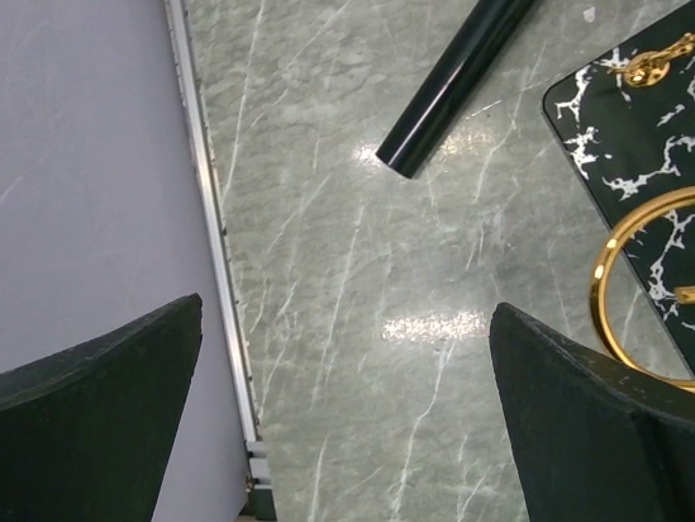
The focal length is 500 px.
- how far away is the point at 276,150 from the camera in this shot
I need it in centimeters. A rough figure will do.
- Looks like 44 cm.
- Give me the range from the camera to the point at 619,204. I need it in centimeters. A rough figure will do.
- Maybe 35 cm.
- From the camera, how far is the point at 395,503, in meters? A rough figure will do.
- Estimated at 0.46 m.
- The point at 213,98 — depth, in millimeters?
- The point at 213,98 sits about 445 mm away.
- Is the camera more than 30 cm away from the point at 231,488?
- Yes.
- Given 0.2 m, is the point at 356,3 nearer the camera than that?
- No.
